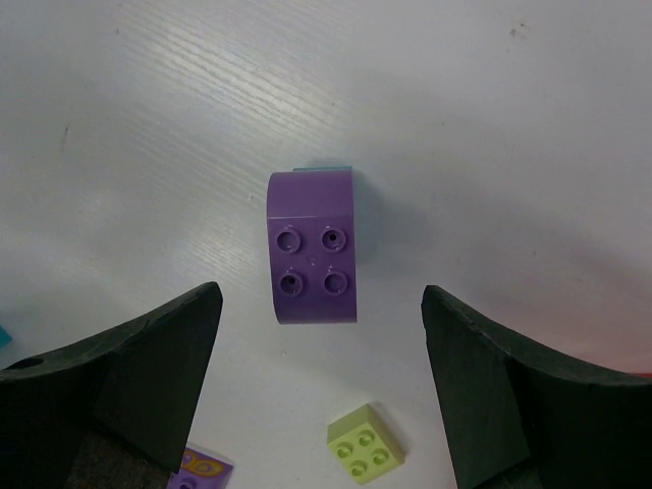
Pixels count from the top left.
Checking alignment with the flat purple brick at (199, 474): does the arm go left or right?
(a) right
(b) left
b
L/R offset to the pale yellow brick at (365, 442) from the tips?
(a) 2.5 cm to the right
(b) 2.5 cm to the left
a
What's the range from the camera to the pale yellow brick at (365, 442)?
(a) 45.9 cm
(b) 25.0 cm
b
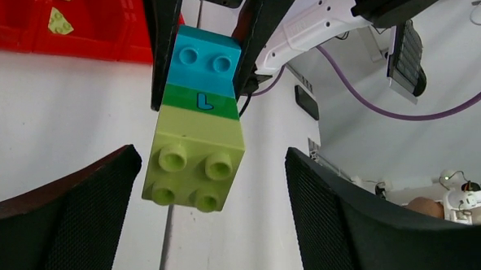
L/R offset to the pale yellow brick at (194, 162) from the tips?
0.3 cm to the left.
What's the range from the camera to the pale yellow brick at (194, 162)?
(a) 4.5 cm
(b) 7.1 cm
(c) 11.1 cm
c
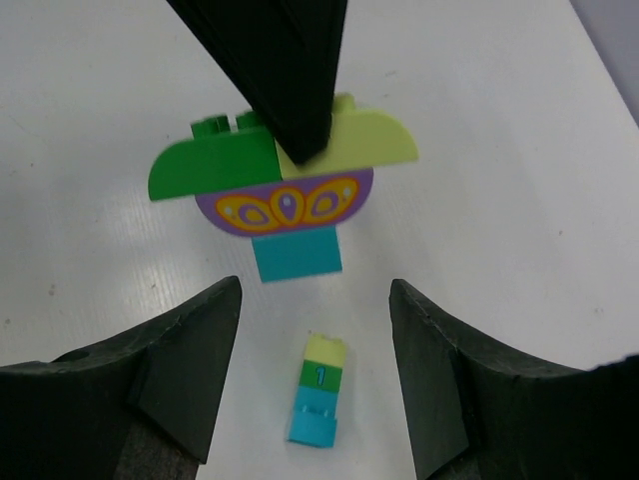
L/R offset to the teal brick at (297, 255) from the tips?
0.6 cm to the left.
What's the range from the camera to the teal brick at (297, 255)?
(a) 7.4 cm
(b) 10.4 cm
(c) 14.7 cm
c
